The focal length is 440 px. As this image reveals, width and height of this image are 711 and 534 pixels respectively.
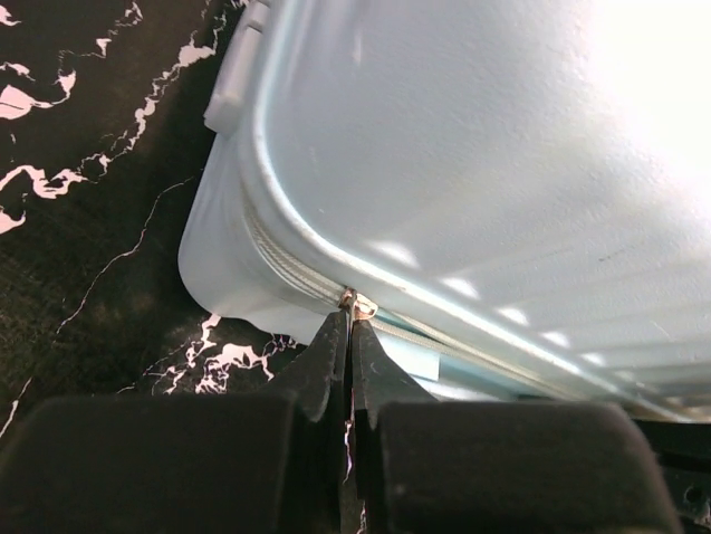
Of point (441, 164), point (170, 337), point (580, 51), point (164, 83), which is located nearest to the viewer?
point (580, 51)

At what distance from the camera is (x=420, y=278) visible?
147 mm

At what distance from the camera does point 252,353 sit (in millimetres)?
266

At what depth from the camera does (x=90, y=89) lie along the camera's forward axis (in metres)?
0.240

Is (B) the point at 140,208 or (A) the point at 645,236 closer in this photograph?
(A) the point at 645,236

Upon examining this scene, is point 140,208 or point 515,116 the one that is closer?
point 515,116

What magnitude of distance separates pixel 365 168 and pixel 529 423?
8.7 centimetres

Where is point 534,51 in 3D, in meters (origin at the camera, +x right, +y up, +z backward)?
(0.033, 0.040, -0.081)

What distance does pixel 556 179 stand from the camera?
0.105 meters

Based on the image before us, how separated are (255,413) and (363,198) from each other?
0.087 metres

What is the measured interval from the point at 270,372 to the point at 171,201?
7.69 inches

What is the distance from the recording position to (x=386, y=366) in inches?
3.86

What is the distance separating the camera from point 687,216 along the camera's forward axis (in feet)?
0.350

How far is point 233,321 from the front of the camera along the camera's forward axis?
0.263m

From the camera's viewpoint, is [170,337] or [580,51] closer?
[580,51]

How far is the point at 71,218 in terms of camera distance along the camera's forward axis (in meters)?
0.222

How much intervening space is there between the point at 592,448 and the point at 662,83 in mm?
81

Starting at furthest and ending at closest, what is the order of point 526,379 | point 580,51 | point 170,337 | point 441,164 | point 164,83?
point 164,83, point 170,337, point 526,379, point 441,164, point 580,51

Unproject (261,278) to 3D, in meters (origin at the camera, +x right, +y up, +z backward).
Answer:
(-0.035, -0.004, -0.163)

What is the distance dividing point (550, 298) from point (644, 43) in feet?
0.300

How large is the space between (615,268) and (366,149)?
85mm

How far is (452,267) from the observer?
0.142 meters

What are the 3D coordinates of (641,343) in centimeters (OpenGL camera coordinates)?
(11.0, -3.0, -16.5)
